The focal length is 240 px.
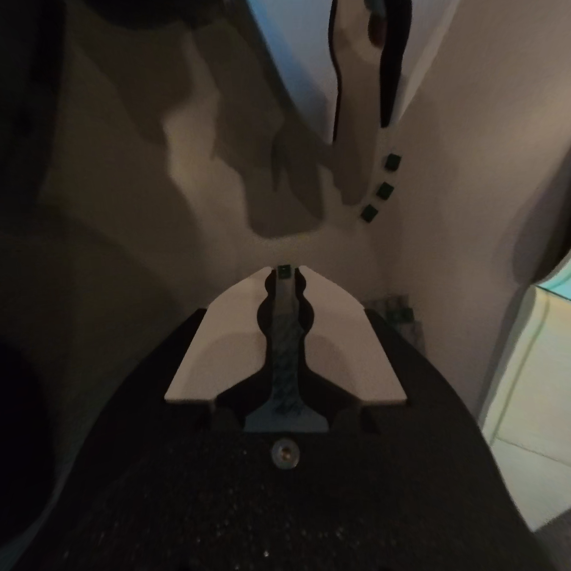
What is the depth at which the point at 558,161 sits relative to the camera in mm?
160

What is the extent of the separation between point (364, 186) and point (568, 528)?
25.7cm

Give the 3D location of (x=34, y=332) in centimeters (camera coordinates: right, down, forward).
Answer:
(-15.2, 2.8, 14.5)

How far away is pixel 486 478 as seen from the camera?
4.9 centimetres

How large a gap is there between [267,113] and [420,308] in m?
0.159

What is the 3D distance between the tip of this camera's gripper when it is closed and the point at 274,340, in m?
0.044

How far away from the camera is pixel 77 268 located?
0.147 m

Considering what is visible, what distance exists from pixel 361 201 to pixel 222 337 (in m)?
0.124

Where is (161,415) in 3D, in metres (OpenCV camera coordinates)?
(-0.031, 0.033, 0.060)

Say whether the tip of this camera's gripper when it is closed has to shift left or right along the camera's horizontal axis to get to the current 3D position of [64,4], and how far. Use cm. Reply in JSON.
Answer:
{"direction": "left", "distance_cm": 13.6}

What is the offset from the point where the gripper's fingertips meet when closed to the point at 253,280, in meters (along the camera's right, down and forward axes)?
(-0.015, 0.006, -0.030)

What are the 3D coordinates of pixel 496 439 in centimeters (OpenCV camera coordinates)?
(13.5, 9.8, 15.3)

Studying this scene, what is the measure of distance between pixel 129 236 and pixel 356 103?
16.8 cm

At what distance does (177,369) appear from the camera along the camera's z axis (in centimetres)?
7.1

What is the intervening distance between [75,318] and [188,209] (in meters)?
0.096

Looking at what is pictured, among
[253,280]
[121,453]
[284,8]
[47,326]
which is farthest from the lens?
[47,326]

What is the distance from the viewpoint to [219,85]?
5.96 inches

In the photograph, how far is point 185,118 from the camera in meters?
0.150

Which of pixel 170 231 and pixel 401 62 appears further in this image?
pixel 170 231

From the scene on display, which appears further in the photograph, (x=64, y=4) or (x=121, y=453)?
(x=64, y=4)

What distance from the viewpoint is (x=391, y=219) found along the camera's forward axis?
6.12 inches

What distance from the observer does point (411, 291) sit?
0.155 metres

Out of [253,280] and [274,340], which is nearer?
[253,280]

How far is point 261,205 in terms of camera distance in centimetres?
15.2

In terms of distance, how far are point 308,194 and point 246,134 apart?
54 mm

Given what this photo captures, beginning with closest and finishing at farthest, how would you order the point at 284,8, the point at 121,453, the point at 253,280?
the point at 121,453 → the point at 284,8 → the point at 253,280

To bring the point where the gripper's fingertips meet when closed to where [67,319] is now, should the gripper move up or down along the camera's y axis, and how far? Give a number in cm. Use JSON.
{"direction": "down", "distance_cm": 2.9}
